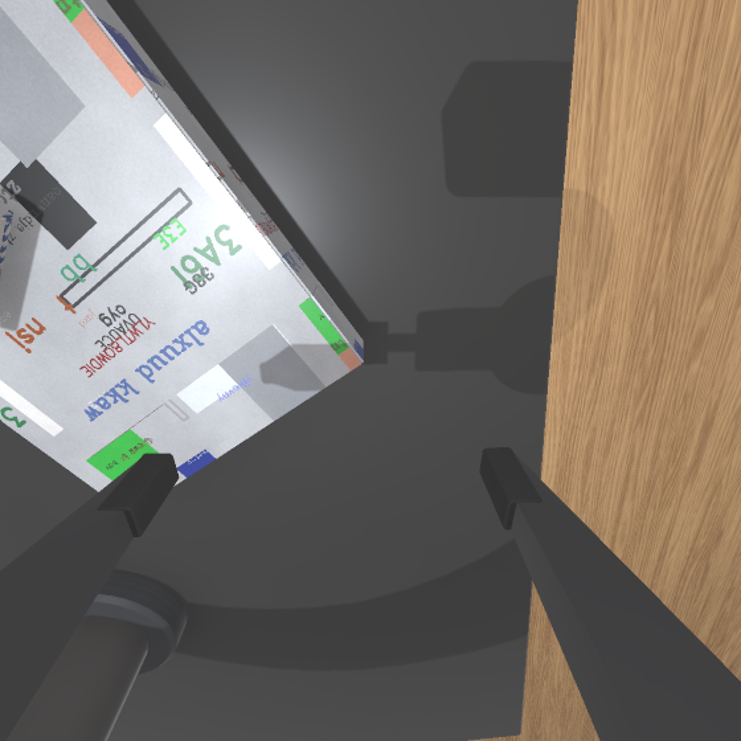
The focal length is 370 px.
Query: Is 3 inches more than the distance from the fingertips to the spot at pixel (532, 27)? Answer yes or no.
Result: No
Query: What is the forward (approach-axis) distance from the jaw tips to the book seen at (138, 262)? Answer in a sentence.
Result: Along where the gripper points, the separation between its tips and the book seen at (138, 262) is 5.8 centimetres.
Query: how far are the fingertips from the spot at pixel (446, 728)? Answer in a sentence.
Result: The spot at pixel (446, 728) lies roughly 40.9 centimetres from the fingertips.
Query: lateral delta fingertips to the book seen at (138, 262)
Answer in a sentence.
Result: The lateral offset of the book seen at (138, 262) from the gripper fingertips is 7.3 centimetres left.
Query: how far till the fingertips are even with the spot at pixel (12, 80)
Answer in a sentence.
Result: The fingertips would draw even with the spot at pixel (12, 80) after a forward move of 5.8 centimetres.
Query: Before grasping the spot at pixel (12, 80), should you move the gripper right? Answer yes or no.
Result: No
